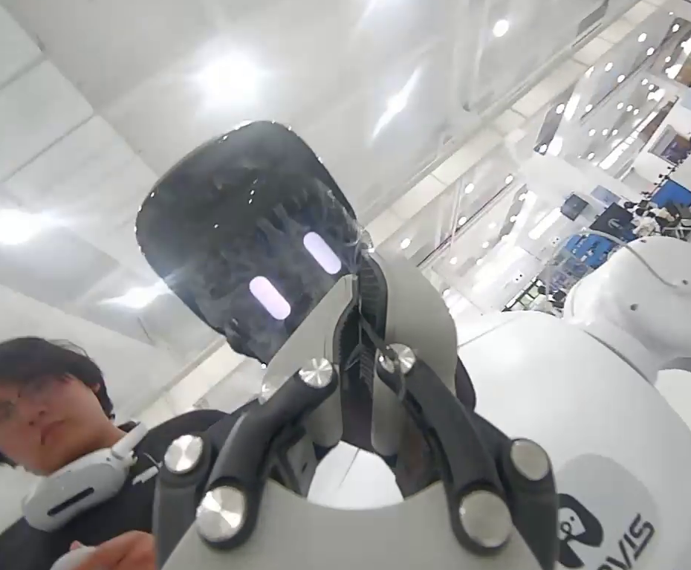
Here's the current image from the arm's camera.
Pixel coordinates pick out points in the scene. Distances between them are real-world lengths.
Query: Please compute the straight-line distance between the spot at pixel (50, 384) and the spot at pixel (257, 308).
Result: Straight line: 0.525 m.
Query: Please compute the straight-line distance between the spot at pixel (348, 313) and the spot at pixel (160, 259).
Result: Straight line: 0.197 m.
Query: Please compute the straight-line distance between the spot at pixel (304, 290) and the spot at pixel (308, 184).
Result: Straight line: 0.080 m.
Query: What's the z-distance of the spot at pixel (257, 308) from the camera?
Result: Maybe 0.265 m.
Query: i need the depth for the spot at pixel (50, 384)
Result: Depth: 0.554 m.
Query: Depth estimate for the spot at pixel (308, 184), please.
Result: The spot at pixel (308, 184) sits about 0.267 m away.
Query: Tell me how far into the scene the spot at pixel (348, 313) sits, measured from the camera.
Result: That's 0.111 m.
